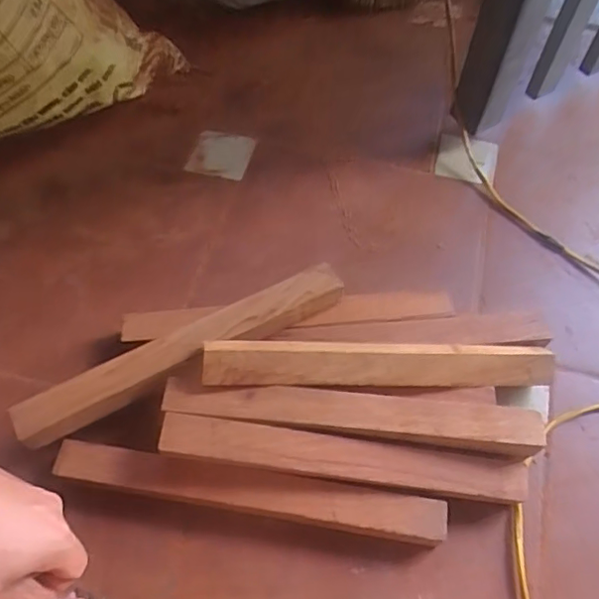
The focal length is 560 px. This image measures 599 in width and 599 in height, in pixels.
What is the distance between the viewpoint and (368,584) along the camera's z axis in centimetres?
47.1

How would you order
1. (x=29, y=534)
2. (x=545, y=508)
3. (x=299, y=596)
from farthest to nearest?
(x=545, y=508), (x=299, y=596), (x=29, y=534)

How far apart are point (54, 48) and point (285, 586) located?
0.598 meters

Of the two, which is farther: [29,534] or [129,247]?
[129,247]

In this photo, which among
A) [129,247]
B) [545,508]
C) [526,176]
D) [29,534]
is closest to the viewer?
[29,534]

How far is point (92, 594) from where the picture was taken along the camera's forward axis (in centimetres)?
45.5

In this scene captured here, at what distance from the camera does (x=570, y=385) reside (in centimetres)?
56.7

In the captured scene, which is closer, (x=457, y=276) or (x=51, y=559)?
(x=51, y=559)

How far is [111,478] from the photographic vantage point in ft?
1.575

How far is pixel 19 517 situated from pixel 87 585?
0.159 m

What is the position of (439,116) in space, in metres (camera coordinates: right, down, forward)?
(0.193, -0.252, 0.777)

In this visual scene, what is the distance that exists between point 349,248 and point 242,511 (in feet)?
1.047

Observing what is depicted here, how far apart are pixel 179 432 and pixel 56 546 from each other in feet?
0.432

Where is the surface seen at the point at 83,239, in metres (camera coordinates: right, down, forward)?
(-0.246, -0.068, 0.643)

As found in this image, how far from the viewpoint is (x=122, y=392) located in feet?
1.634

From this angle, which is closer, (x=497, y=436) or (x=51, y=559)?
(x=51, y=559)

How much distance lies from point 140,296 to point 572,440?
46.0 centimetres

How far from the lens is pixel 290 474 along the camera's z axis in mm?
471

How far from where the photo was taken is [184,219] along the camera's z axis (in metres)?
0.668

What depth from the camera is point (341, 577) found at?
470mm

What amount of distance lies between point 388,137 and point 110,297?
39.8 cm

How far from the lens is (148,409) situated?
0.520m

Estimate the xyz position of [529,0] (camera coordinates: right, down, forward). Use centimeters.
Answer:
(23.0, -30.0, 56.6)
